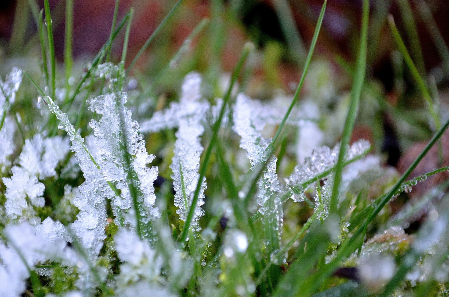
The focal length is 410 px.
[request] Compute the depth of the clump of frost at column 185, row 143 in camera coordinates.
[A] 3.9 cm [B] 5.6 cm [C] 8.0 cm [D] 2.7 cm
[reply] C
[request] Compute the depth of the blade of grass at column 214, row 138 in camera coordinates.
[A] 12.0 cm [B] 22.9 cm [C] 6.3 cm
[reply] C
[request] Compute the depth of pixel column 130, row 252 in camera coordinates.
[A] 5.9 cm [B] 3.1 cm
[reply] A
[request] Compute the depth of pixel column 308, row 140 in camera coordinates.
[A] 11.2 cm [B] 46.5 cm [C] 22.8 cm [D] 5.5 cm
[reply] A
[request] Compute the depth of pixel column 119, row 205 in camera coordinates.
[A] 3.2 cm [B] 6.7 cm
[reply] B
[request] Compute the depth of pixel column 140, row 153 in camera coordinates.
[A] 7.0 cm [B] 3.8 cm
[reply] A
